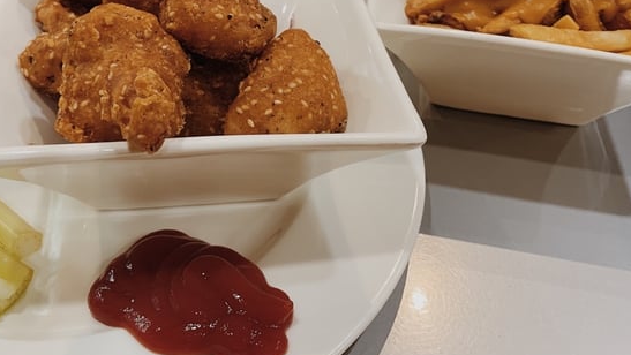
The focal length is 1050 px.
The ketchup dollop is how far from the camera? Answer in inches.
13.4
